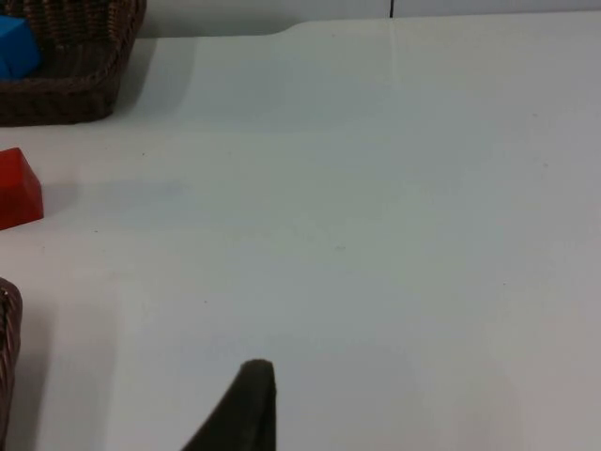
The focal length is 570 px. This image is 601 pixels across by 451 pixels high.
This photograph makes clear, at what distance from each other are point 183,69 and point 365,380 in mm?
441

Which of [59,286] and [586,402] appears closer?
[586,402]

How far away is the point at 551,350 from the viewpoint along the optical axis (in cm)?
42.4

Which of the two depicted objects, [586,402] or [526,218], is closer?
[586,402]

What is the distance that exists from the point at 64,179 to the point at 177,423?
0.289 meters

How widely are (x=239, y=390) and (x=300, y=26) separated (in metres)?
0.694

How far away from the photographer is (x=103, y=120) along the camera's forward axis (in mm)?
624

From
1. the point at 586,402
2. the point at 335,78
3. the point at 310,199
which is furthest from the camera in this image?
the point at 335,78

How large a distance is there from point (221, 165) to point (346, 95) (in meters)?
0.168

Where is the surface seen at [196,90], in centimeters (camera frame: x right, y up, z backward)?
(-11.6, 17.1, -65.2)

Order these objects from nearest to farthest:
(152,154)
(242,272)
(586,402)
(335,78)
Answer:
(586,402), (242,272), (152,154), (335,78)

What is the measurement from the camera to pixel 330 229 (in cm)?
51.0

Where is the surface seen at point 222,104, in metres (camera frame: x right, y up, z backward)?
(-0.085, 0.151, -0.633)

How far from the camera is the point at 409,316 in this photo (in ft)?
1.470

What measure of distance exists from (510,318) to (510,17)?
0.444 m

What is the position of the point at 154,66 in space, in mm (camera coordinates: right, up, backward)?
(-172, 209, -686)

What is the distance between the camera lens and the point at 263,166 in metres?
0.566

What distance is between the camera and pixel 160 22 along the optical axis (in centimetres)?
73.8

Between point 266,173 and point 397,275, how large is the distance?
17.2 cm

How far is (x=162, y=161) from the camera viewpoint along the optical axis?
1.897 feet

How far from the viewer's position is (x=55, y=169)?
22.76 inches

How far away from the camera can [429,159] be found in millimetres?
561

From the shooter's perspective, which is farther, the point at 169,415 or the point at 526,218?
the point at 526,218
